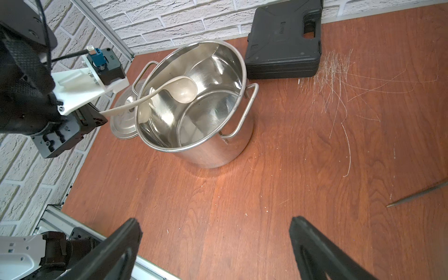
Compared with the fingertips, the pot @ (206, 155) sits off to the side by 2 centimetres left.
Aligning the TCP with the spoon @ (183, 92) requires a shift to the left.
Projected onto the approach axis, the distance from the fingertips to the pot @ (206, 155) comes to 21 centimetres.
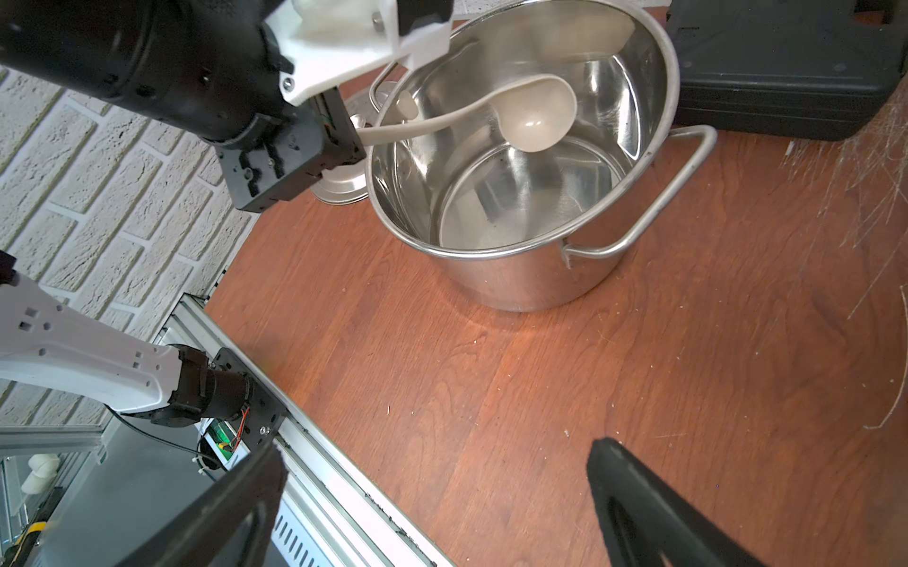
Compared with the fingertips, the pot @ (516, 285) sits off to the side by 7 centimetres right.
Projected onto the approach axis, the distance from the fingertips to the pot @ (516, 285) comes to 20 centimetres.
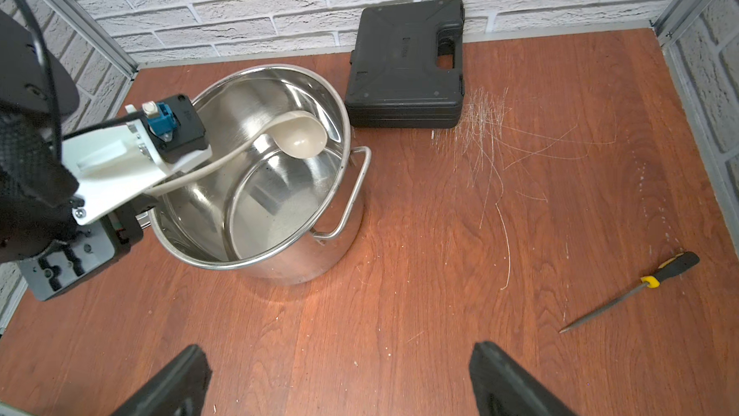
Compared with the fingertips, the steel pot @ (301, 266) sits off to the side by 5 centimetres left.
Projected onto the approach axis, the distance from the fingertips to the steel pot @ (301, 266) comes to 22 centimetres.
